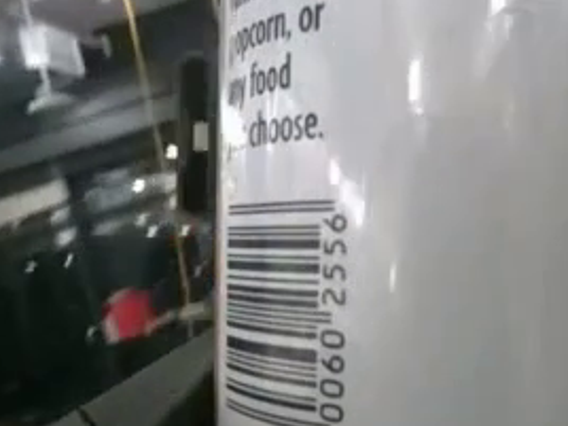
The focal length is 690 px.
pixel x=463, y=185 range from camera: 6.8 centimetres
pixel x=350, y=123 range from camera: 7.3 centimetres
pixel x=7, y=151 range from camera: 490.9 centimetres
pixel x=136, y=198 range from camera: 469.2 centimetres
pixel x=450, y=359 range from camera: 6.8 centimetres
